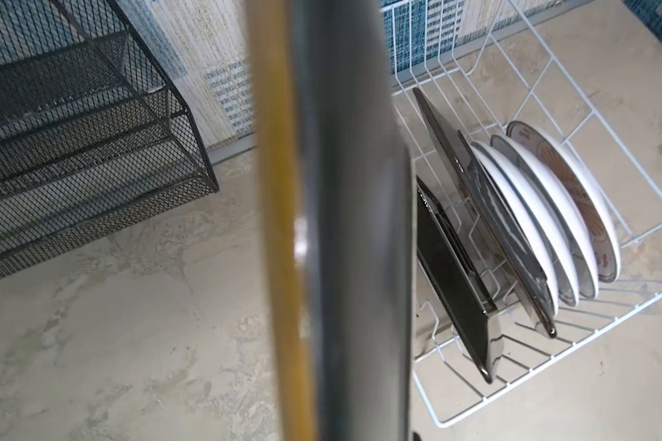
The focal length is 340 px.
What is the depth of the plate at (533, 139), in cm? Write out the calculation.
Real span ≈ 14.9 cm
Edges: (530, 125), (620, 266)
Span in the image = sqrt((620 - 530)^2 + (266 - 125)^2) = 167 px
Distance = focal length * real span / span in the image = 340 * 14.9 / 167 = 30.3 cm
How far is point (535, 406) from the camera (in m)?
0.41
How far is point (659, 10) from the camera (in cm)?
62.8
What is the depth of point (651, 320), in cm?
44.7
